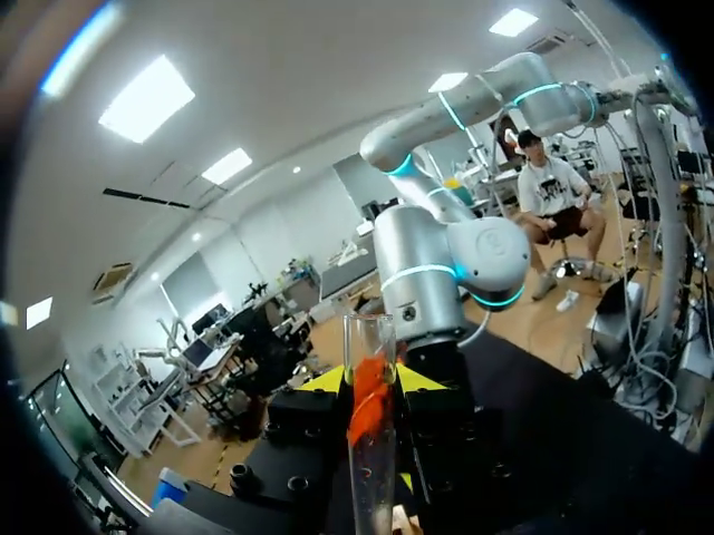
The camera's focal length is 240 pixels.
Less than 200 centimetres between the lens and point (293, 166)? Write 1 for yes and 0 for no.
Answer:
0
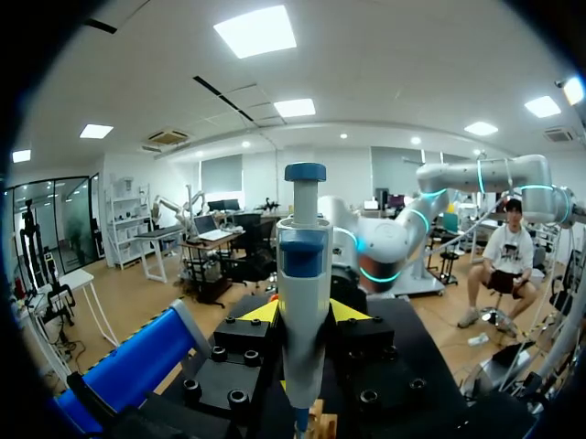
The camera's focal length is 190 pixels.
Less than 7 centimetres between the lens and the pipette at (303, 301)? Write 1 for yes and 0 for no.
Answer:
0
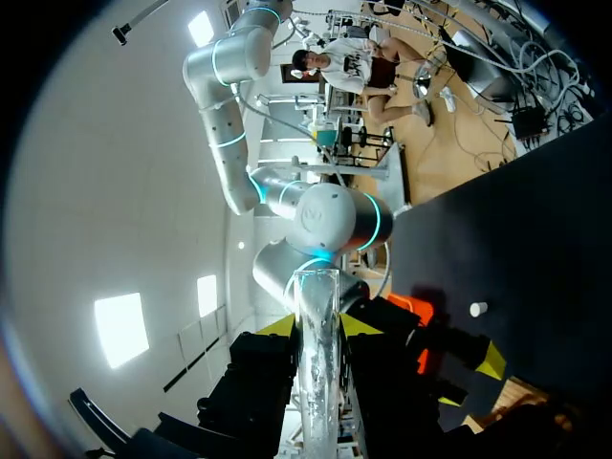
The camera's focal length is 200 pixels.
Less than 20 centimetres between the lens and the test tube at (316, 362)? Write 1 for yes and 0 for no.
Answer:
1
